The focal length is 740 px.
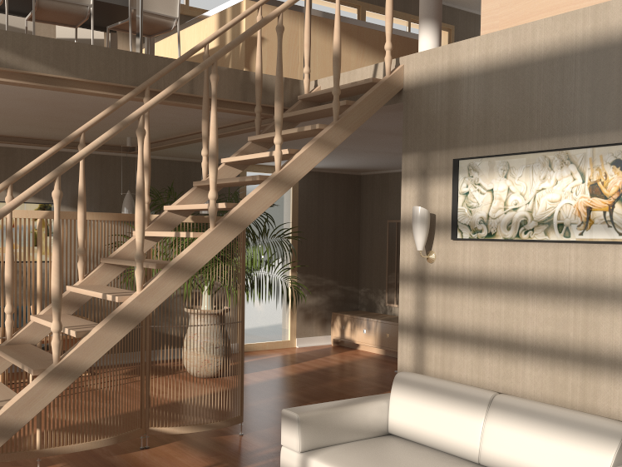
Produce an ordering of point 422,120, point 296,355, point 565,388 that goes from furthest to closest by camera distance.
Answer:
point 296,355, point 422,120, point 565,388

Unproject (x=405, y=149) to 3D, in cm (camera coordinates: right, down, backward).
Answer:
(62, -55, -484)

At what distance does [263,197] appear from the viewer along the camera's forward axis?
14.0 ft

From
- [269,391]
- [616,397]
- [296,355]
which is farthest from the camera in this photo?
[296,355]

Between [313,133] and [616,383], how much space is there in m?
2.37

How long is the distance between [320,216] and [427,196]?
5.47 meters

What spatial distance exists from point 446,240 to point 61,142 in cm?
242

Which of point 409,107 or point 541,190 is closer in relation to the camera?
point 541,190

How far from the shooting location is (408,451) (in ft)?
12.5

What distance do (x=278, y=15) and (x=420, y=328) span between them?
2101 millimetres

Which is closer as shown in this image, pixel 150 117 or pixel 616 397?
pixel 616 397

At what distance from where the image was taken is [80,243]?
4.60 meters

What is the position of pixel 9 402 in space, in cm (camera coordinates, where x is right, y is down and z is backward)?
(-143, 80, -351)

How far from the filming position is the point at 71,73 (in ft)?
15.4

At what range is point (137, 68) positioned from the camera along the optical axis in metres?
4.94

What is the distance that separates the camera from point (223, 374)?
26.0ft

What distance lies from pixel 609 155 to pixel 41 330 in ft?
11.0

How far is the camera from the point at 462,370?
4387 mm

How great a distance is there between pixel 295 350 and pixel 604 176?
21.3 feet

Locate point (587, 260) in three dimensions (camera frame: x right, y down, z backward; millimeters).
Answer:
(1404, 139, -3707)

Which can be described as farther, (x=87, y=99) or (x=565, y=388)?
(x=87, y=99)

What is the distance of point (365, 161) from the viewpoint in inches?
345

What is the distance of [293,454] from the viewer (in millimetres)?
3881
